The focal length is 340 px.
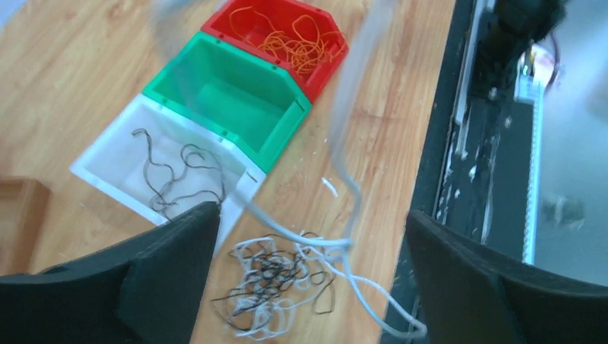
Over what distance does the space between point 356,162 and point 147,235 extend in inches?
15.21

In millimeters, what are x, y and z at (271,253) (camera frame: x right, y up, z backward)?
(-41, -102, -418)

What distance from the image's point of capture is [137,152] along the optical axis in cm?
45.1

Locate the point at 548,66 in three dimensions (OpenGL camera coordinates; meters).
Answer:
(0.407, 0.176, -0.540)

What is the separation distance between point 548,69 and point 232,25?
51.9 centimetres

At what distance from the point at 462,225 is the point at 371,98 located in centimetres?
22.6

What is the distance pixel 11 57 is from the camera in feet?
1.746

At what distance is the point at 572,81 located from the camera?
1.742 feet

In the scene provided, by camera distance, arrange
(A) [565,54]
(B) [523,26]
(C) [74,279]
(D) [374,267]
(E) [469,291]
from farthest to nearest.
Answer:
(A) [565,54] → (B) [523,26] → (D) [374,267] → (E) [469,291] → (C) [74,279]

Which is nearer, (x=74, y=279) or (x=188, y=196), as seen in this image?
(x=74, y=279)

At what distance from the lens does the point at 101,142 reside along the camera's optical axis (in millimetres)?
391

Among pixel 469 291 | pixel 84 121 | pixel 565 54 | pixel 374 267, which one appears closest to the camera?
pixel 469 291

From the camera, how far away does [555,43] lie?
0.561m

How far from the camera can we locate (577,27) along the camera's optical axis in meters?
0.580

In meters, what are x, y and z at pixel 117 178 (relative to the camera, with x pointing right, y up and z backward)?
(-0.243, -0.008, -0.438)

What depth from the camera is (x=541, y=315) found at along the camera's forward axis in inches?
2.33

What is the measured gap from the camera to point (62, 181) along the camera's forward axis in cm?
45.2

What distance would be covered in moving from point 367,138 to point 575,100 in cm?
35.1

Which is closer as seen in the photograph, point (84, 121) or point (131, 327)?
point (131, 327)

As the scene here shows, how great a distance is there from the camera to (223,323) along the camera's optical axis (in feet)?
1.269

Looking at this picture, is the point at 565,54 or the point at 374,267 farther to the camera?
the point at 565,54

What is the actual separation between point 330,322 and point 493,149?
335mm

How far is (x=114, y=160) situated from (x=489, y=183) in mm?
496
